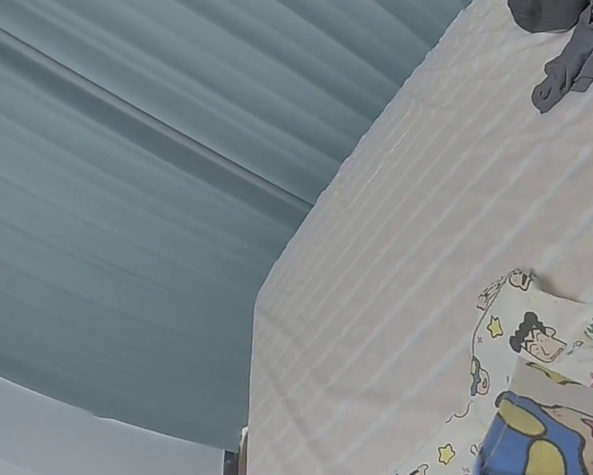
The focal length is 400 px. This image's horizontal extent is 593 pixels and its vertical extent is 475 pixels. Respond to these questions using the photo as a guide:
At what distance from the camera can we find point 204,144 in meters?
1.544

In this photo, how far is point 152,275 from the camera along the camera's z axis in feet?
5.961

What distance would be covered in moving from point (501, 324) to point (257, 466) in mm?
738

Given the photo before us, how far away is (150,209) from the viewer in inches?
65.68

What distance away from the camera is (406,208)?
728 millimetres

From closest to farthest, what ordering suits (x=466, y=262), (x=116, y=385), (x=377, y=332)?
(x=466, y=262)
(x=377, y=332)
(x=116, y=385)

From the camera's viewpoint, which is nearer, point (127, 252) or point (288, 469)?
point (288, 469)

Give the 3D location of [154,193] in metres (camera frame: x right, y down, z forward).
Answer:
(-0.560, -0.170, 1.637)

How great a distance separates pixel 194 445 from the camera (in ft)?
7.576

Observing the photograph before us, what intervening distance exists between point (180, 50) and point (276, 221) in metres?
0.724

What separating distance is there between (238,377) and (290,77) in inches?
58.75

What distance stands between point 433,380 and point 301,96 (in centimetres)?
122.6

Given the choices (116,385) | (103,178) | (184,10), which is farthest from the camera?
(116,385)

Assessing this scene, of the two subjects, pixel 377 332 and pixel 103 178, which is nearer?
pixel 377 332

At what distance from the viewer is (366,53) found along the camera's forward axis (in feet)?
4.511

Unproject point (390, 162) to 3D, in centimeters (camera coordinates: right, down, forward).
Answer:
(21.1, -17.7, 92.1)

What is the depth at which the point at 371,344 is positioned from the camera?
2.051 feet

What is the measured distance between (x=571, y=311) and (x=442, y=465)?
0.211m

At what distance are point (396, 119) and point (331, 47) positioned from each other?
0.510m

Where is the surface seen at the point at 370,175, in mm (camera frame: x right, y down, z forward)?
(178, -155, 996)

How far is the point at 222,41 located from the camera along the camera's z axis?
1.373 metres

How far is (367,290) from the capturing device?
2.371ft

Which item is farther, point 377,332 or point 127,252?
point 127,252
